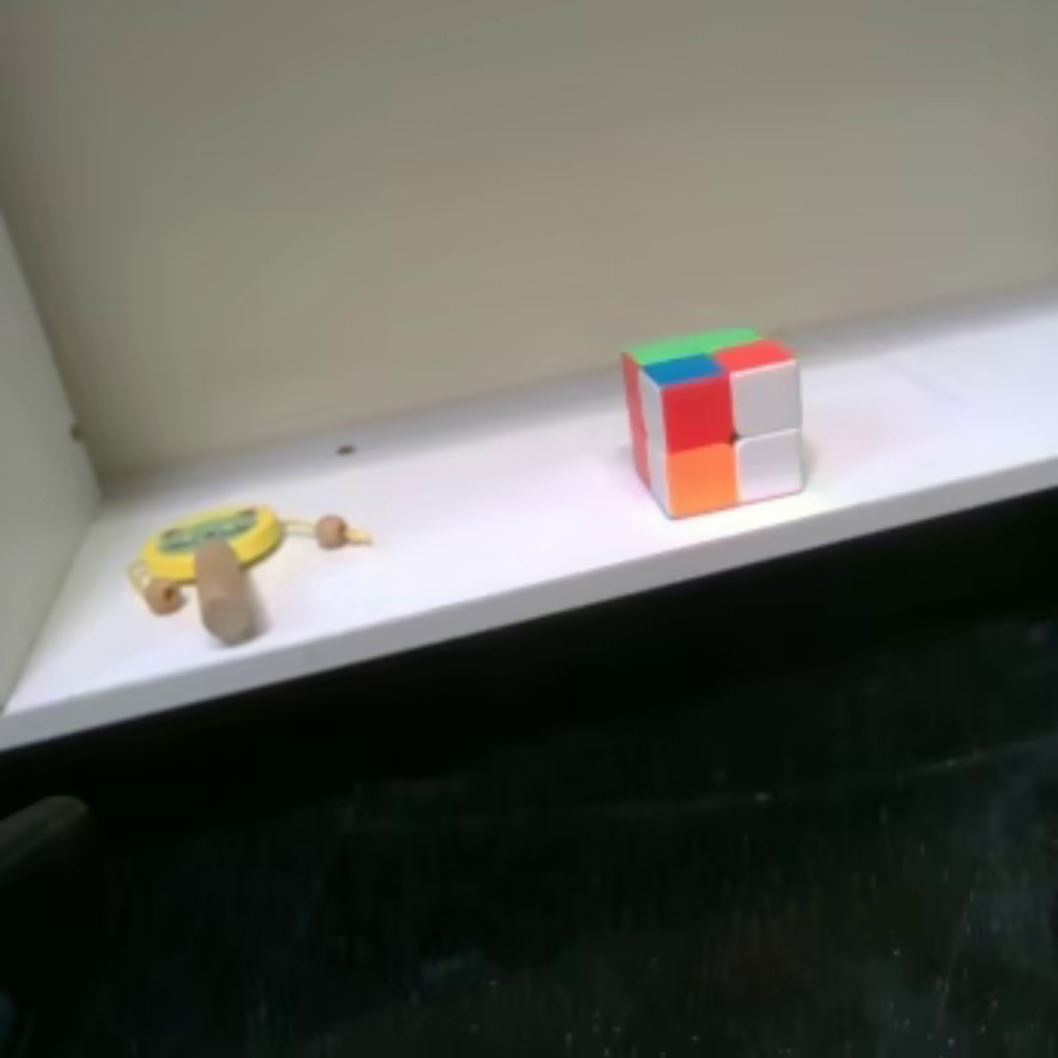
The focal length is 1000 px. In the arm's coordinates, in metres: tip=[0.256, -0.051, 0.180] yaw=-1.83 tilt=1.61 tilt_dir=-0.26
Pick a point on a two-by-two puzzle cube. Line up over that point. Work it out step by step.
Two-by-two puzzle cube: at (715, 378)
Where the gripper would land: below the picture
Offset right in the picture: about 0.034 m
Offset up in the picture: about 0.246 m
Picture right, in the arm's axes = (cos(yaw), sin(yaw)) = (cos(-1.83), sin(-1.83)) = (-0.256, -0.967)
Picture up, in the arm's axes = (-sin(yaw), cos(yaw)) = (0.967, -0.256)
Move = offset right * picture right + offset up * picture up = 0.034 * (-0.256, -0.967) + 0.246 * (0.967, -0.256) = (0.229, -0.096) m
Target = tip + move = (0.256, -0.051) + (0.229, -0.096) = (0.485, -0.147) m
Length of the move = sqrt(0.229^2 + (-0.096)^2) = 0.248 m
Lined up before moving (within 0.02 m)? 0.248 >= 0.02, so no
